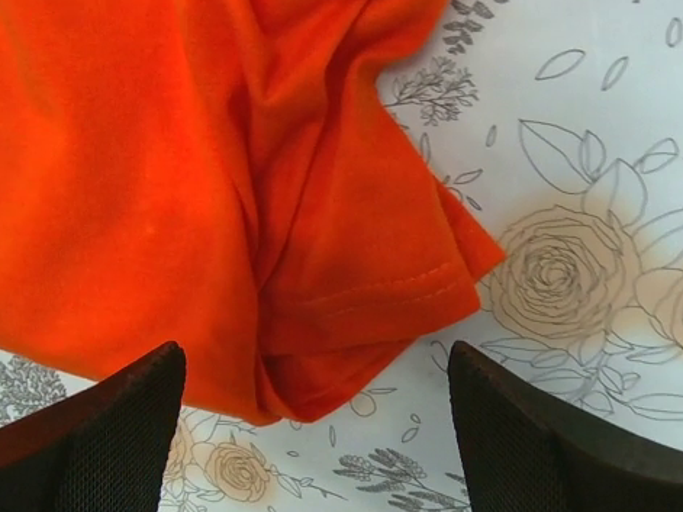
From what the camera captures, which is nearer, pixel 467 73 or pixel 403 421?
pixel 467 73

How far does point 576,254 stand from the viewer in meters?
0.16

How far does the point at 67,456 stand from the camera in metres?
0.08

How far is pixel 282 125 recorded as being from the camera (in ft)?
0.46

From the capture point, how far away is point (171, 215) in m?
0.16

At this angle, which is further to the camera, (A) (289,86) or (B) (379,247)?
(B) (379,247)

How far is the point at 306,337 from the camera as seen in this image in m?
0.17

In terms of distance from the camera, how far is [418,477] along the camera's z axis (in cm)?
19.5

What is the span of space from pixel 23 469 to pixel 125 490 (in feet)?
0.12

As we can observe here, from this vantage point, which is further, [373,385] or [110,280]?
[373,385]

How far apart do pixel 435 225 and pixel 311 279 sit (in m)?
0.04

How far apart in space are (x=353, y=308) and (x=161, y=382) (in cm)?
6.2

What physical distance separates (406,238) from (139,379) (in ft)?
0.25

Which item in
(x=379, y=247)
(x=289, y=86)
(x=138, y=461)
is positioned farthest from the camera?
(x=379, y=247)

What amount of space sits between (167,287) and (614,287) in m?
0.13

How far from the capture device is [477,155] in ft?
0.54

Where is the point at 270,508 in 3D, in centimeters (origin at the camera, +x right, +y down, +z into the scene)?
(-2.8, 10.0, 22.0)

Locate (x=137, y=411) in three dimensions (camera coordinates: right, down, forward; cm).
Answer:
(-4.0, 3.0, 10.9)

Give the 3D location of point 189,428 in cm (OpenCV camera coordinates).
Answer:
(-6.1, 6.9, 22.4)

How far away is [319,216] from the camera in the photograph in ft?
0.51

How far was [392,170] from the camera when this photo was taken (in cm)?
14.9

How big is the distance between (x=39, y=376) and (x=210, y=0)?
0.640 ft

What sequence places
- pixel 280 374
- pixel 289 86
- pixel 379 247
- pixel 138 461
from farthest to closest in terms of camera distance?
pixel 280 374
pixel 379 247
pixel 289 86
pixel 138 461
